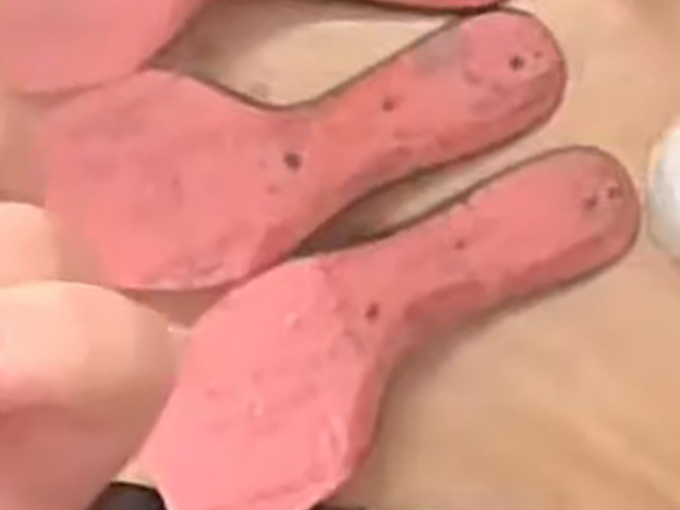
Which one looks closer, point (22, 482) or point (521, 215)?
point (22, 482)

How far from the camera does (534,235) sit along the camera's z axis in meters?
0.62

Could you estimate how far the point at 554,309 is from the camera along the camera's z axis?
63.5 cm

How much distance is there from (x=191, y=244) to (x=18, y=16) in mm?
108

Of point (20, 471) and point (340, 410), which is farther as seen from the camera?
point (340, 410)

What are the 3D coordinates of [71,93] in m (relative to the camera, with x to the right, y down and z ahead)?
(-0.102, -0.061, 0.592)

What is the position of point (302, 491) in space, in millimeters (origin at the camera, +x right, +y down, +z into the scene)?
(-14, 87, 587)

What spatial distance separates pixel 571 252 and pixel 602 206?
2.2cm

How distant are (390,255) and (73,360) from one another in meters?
0.40

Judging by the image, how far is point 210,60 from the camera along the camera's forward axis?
0.61 meters

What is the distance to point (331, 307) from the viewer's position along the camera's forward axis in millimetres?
582

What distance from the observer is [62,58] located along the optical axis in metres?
0.59

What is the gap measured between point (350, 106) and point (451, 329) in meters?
0.10

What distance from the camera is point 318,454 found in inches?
23.02

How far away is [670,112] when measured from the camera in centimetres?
62.8

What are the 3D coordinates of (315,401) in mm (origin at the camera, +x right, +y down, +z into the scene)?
(-9, 54, 584)

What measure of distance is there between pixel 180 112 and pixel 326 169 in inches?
2.34

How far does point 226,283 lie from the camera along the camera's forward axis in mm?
585

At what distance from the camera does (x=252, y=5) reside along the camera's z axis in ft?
2.00
